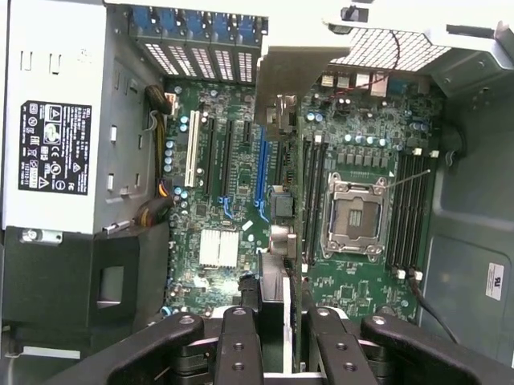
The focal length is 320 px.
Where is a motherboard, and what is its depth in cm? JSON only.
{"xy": [368, 144], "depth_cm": 36.9}
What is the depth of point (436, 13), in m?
0.231
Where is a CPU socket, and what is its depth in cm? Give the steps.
Pixel: (356, 206)
Edge pixels: (351, 252), (357, 183)
Apparent span = √((357 − 351)² + (252 − 183)²) = 69 px
True span ≈ 8.2 cm
Depth = focal length × true span / apparent span = 320 × 8.2 / 69 = 38.0 cm
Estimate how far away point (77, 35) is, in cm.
21.9
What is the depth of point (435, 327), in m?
0.351
